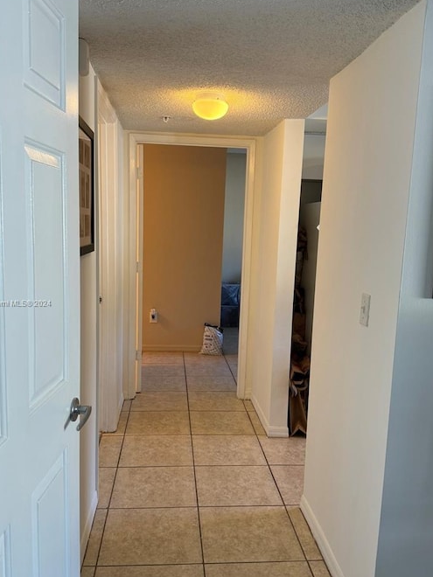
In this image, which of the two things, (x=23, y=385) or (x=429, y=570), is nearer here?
(x=23, y=385)

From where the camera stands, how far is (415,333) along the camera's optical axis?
1467 millimetres

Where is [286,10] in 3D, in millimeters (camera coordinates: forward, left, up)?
(1476, -223, 883)

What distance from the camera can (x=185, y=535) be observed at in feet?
7.00

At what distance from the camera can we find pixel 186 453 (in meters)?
2.93

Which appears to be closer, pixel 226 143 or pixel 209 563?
pixel 209 563

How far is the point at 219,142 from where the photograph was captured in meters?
3.58

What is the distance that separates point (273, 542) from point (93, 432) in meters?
1.02

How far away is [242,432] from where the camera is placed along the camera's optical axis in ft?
10.7

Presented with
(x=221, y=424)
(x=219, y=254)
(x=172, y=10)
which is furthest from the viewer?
(x=219, y=254)

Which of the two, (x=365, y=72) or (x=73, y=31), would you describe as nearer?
(x=73, y=31)

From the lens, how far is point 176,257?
17.1 ft

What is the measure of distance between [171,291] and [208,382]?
1.37 m

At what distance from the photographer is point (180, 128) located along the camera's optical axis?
11.1ft

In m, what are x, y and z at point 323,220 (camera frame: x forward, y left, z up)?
(2.18, -0.51, 0.32)

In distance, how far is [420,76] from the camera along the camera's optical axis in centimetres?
138

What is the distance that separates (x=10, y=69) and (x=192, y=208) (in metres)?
4.26

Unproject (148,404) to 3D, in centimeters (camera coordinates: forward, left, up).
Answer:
(372, 56, -96)

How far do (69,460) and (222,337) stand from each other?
410 cm

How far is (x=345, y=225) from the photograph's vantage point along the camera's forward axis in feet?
6.26

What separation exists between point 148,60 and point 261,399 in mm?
2464

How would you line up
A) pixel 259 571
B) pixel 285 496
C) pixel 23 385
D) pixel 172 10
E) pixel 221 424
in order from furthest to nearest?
pixel 221 424 > pixel 285 496 > pixel 259 571 > pixel 172 10 > pixel 23 385

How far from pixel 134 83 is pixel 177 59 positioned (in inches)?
16.3
